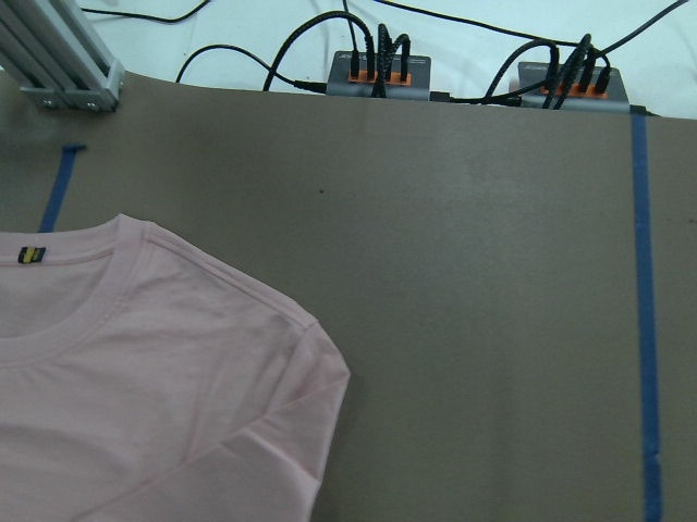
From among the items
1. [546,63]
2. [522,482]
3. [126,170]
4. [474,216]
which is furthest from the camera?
[546,63]

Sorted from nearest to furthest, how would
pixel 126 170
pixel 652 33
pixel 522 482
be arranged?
1. pixel 522 482
2. pixel 126 170
3. pixel 652 33

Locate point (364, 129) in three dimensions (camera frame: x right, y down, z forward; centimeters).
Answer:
(1.0, -9.3, 36.2)

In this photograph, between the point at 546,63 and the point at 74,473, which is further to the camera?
the point at 546,63

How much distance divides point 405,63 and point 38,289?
0.34 m

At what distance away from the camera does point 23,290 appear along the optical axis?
1.099 ft

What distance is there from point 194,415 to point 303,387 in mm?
68

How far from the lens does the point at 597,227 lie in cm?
33.2

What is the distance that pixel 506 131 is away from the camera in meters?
0.36

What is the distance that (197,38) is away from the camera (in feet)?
1.73

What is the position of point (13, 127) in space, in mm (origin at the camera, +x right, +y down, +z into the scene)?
(-252, -99, 375)

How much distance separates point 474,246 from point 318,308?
0.361 feet

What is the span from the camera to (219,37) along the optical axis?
0.52m

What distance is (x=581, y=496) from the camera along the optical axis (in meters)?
0.28

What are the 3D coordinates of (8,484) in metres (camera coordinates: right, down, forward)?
(-0.204, 0.134, 0.298)

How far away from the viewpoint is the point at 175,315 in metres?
0.33

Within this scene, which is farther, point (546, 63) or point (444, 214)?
point (546, 63)

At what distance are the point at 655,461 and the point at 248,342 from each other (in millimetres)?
248

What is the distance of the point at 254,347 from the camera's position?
12.41 inches

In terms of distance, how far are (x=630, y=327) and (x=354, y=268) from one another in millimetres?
175

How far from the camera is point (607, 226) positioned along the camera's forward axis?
1.089 feet

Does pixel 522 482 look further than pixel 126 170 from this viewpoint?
No

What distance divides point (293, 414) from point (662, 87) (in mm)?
453
